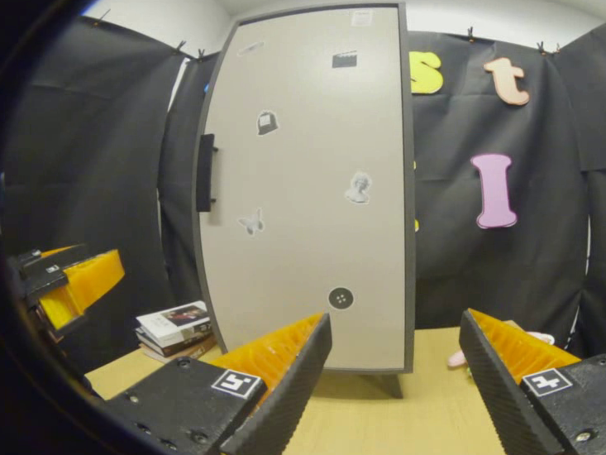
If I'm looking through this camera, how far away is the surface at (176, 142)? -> 114.7 centimeters
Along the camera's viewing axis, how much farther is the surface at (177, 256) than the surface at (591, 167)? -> 59.1 centimeters
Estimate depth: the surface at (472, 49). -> 78.6 centimeters
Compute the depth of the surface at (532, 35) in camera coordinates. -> 61.7 centimeters
